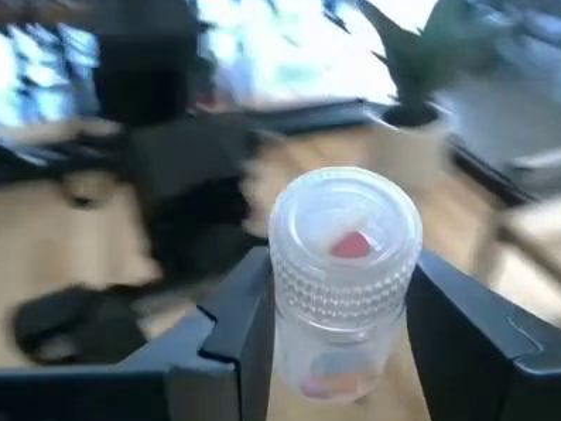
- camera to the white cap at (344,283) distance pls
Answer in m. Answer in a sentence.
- Along the camera's viewing axis, the white cap at (344,283) is 0.089 m out.
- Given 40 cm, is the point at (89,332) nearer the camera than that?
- yes
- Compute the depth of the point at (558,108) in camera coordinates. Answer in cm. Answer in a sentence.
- The point at (558,108) is at a depth of 288.6 cm.
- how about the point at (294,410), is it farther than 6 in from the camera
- yes
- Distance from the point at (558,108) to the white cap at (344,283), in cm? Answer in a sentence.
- A straight line from the white cap at (344,283) to the point at (558,108) would be 340.1 cm long.
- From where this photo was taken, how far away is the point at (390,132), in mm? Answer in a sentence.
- The range from the camera to the point at (390,132) is 514 mm.
